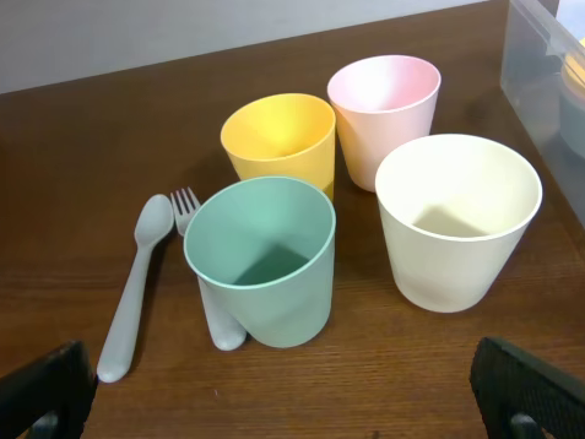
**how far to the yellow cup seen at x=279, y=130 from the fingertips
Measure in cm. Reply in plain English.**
The straight-line distance between the gripper tips and the yellow cup seen at x=279, y=130 is 22.7 centimetres.

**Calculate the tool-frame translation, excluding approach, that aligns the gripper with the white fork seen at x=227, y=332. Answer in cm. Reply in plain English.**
The sideways and vertical offset from the gripper's axis to the white fork seen at x=227, y=332 is 3.7 centimetres left and 10.3 centimetres down.

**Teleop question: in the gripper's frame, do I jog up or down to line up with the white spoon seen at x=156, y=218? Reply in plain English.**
In the gripper's frame, the vertical direction toward the white spoon seen at x=156, y=218 is down.

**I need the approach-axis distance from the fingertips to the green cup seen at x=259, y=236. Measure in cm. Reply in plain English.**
Looking down the gripper's axis, the fingertips are behind the green cup seen at x=259, y=236 by 15.0 centimetres.

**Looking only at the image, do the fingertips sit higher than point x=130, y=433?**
Yes.

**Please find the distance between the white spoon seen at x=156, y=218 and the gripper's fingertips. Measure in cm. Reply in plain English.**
The gap between the jaw tips and the white spoon seen at x=156, y=218 is about 26.4 centimetres.

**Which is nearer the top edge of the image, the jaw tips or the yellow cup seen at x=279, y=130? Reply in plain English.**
The yellow cup seen at x=279, y=130 is nearer the top of the image than the jaw tips.

